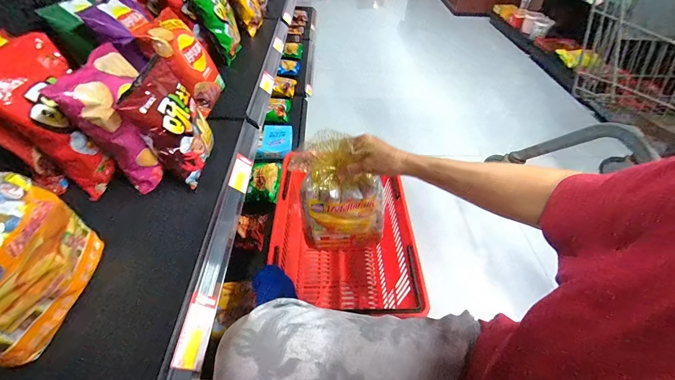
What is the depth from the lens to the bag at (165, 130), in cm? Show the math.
Opposite edges: (155, 56), (193, 189)
True size across the line of sight ≈ 24.9 cm
Size in pixels = √((193 - 155)² + (189 - 56)²) = 138 px
Focal length ≈ 290 px
Distance = focal length · true size / size in pixels = 290 · 24.9 / 138 = 52.3 cm
